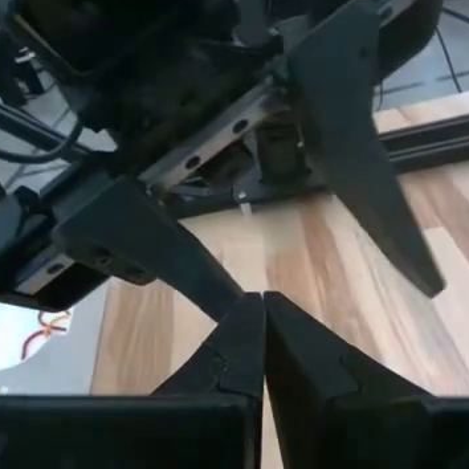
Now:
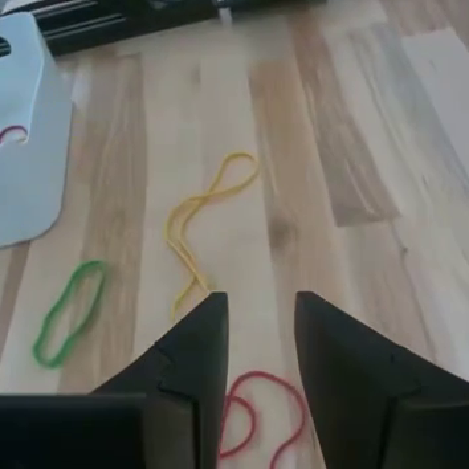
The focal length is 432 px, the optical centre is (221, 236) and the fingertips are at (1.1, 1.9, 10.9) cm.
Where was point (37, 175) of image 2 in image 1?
[71, 363]
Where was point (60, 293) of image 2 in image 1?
out of view
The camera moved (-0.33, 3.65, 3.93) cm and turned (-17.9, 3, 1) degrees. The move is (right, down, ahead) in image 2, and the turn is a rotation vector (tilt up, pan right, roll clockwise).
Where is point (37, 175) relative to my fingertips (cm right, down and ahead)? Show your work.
In image 1: (71, 363)
Lens distortion: small
With the camera's turn undone = (71, 363) rotated by (17.9, -3, -1) degrees = (53, 228)
Shift in y = 228 - 175 = 53 px
Pixels from centre = 228 - 236 = -8 px
Depth = (focal length * move down - pixels from centre * move ahead) / shift = (432 * 3.65 - (-8) * 3.93) / 53 = (1576.8 - (-31.44)) / 53 = 1608.24 / 53 = 30.3 cm
Right of the camera = (x - centre x) * depth / focal length = (37 - 221) * 30.3 / 432 = -12.9 cm
Down from the camera = (y - centre y) * depth / focal length = (175 - 236) * 30.3 / 432 = -4.3 cm
Offset = (right, down, depth) - fingertips = (-12.9, -4.3, 30.3) - (1.1, 1.9, 10.9) = (-14.0, -6.2, 19.4) cm
Between the fingers? no
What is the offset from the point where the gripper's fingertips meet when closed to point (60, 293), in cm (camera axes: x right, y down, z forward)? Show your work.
In image 1: out of view, so can't triangulate
Estimated depth: about 29.2 cm
Right of the camera = (x - centre x) * depth / focal length = (60 - 221) * 29.2 / 432 = -10.9 cm
Down from the camera = (y - centre y) * depth / focal length = (293 - 236) * 29.2 / 432 = 3.9 cm
Offset = (right, down, depth) - fingertips = (-10.9, 3.9, 29.2) - (1.1, 1.9, 10.9) = (-12.0, 2.0, 18.3) cm
Between the fingers? no
